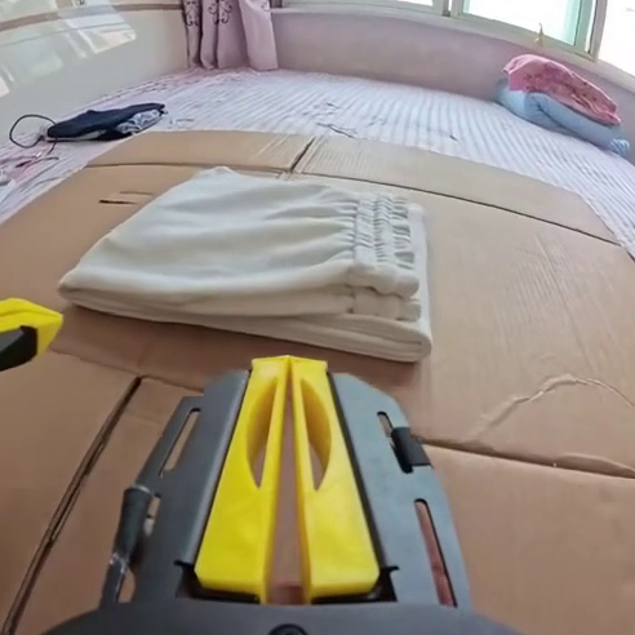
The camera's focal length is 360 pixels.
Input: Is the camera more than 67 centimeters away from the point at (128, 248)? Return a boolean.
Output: false
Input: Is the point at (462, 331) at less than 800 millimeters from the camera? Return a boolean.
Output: true
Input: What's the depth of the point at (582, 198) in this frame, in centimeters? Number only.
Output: 95.6
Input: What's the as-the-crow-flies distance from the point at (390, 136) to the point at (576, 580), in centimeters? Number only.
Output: 130.7
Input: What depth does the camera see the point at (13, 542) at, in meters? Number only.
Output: 0.224
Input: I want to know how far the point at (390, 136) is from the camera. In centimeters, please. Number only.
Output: 120.6
